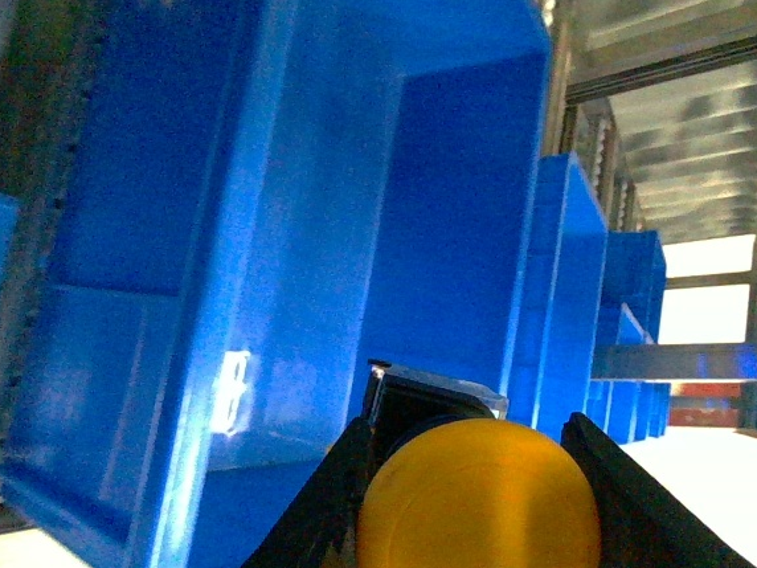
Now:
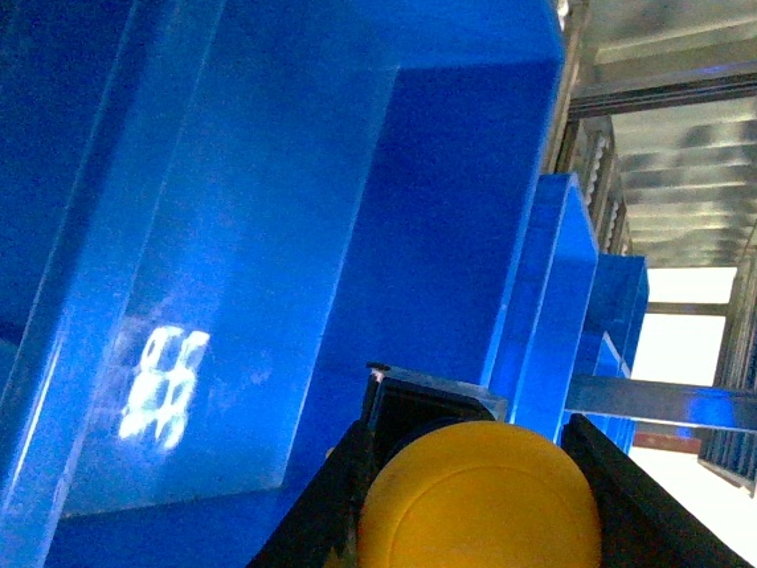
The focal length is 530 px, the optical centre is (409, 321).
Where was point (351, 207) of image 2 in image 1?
[374, 203]
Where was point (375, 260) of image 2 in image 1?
[400, 247]
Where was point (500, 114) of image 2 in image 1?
[499, 105]
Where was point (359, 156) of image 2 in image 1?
[376, 158]
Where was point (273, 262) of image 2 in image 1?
[314, 256]
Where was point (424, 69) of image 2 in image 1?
[426, 74]
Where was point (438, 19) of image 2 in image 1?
[435, 29]
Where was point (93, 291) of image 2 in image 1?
[224, 251]
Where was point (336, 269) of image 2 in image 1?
[367, 259]
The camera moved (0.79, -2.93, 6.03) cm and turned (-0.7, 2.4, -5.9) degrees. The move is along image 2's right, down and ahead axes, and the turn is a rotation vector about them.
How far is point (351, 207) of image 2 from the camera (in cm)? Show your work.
Match in image 1: (374, 203)
Lens distortion: small
With the camera's turn undone = (374, 203) rotated by (0.7, -2.4, 5.9) degrees = (364, 192)
Disparity in y = 192 − 207 = -15 px
Pixels from centre = 192 − 321 = -129 px
Depth = (focal length × move down − pixels from centre × move ahead) ÷ disparity = (530 × (-2.93) − (-129) × 6.03) ÷ (-15) = (-1552.9 − (-777.87)) ÷ (-15) = -775.03 ÷ (-15) = 51.7 cm
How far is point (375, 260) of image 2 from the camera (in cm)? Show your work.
Match in image 1: (400, 247)
Lens distortion: small
With the camera's turn undone = (400, 247) rotated by (0.7, -2.4, 5.9) degrees = (386, 239)
Disparity in y = 239 − 260 = -21 px
Pixels from centre = 239 − 321 = -82 px
Depth = (focal length × move down − pixels from centre × move ahead) ÷ disparity = (530 × (-2.93) − (-82) × 6.03) ÷ (-21) = (-1552.9 − (-494.46)) ÷ (-21) = -1058.44 ÷ (-21) = 50.4 cm
